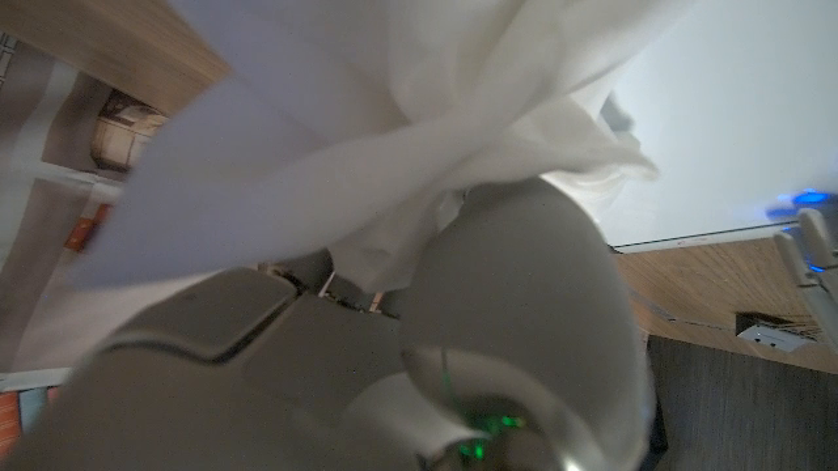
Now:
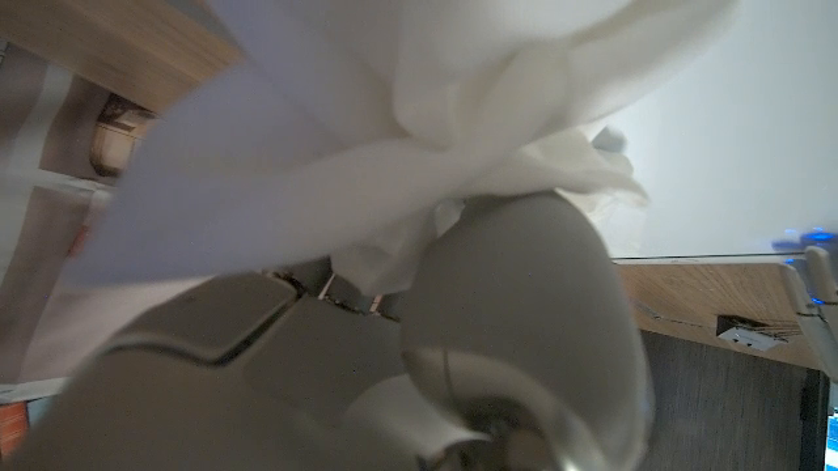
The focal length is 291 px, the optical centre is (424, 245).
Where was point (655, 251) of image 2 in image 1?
[659, 232]
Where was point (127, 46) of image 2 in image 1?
[118, 30]
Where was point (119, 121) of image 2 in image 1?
[120, 115]
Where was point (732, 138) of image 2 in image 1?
[729, 69]
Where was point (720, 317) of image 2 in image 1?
[739, 315]
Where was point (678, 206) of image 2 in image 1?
[678, 169]
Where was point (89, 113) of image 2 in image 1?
[91, 108]
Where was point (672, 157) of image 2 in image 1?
[664, 104]
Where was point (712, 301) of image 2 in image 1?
[729, 295]
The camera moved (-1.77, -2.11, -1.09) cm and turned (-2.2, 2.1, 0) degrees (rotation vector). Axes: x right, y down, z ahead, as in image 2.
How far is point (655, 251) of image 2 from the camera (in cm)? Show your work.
Match in image 1: (659, 232)
Lens distortion: small
Corrected for the turn = (659, 232) rotated by (2.2, -2.1, 0) degrees = (642, 221)
Shift in y = 221 - 251 = -30 px
Pixels from centre = 221 - 245 = -24 px
Depth = (focal length × move down - pixels from centre × move ahead) / shift = (291 × (-2.11) - (-24) × (-1.09)) / (-30) = (-614.01 - 26.16) / (-30) = -640.17 / (-30) = 21.3 cm
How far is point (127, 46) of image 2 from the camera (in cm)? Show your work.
Match in image 1: (118, 30)
Lens distortion: small, but non-square pixels can throw off triangulation
Depth by eye ≈ 21.3 cm
